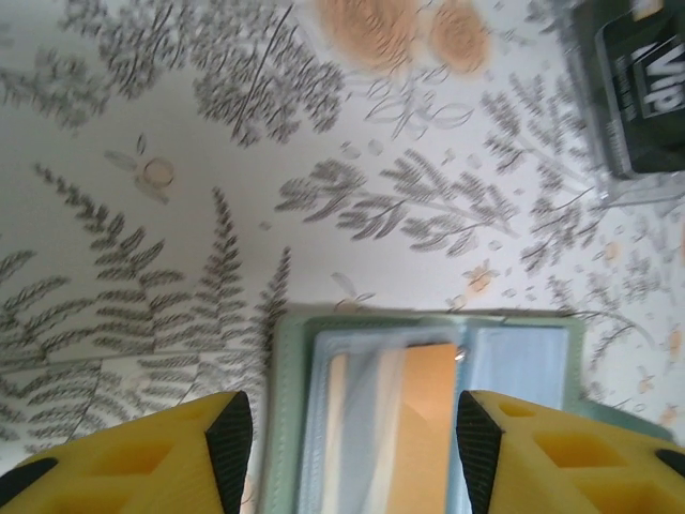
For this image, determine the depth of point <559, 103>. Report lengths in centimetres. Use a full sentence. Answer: The distance between the lens and point <559, 103> is 19.5 cm.
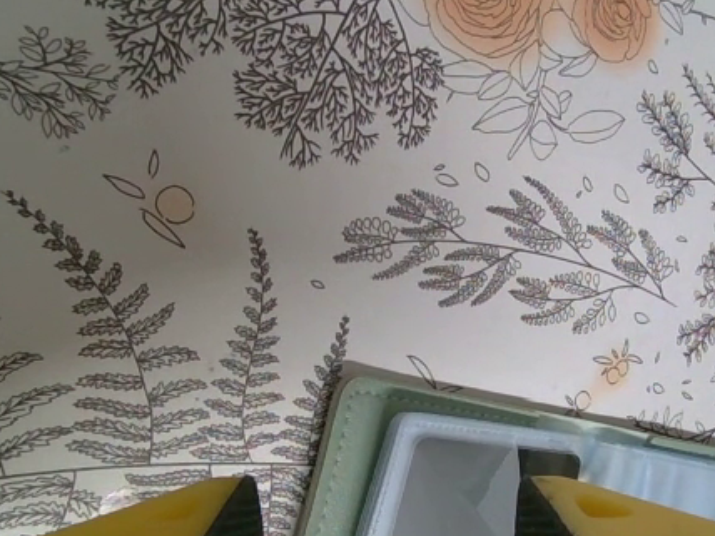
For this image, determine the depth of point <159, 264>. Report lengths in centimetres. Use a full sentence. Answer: The distance between the lens and point <159, 264> is 12.5 cm.
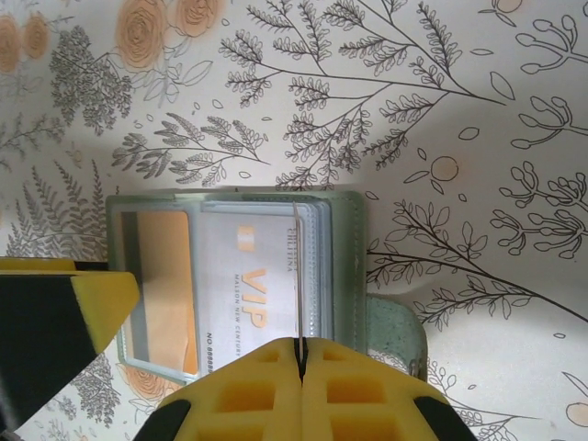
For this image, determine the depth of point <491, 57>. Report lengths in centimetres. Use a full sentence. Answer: The distance between the lens and point <491, 57> is 11.6 cm.
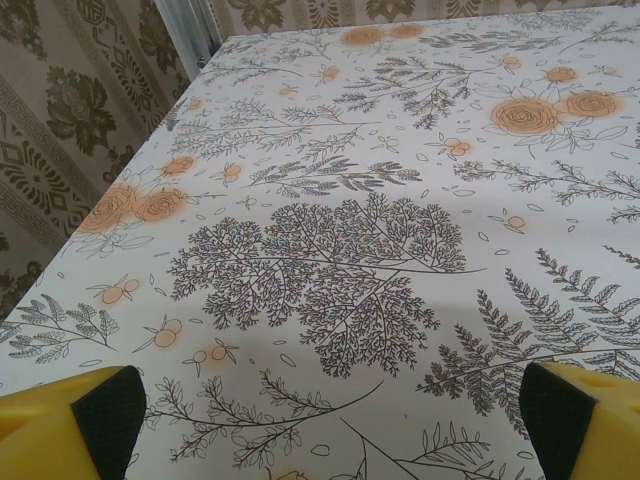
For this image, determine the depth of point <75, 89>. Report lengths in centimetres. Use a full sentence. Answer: The distance between the lens and point <75, 89> is 31.7 cm.
